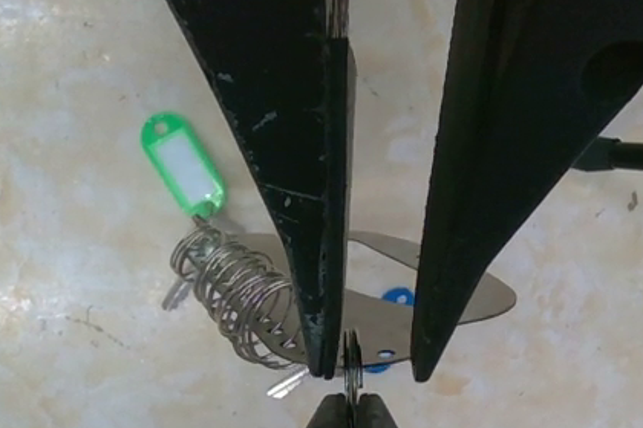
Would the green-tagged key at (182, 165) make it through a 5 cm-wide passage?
Yep
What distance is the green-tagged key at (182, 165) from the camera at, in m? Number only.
0.298
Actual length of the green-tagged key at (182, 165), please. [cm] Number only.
4.9
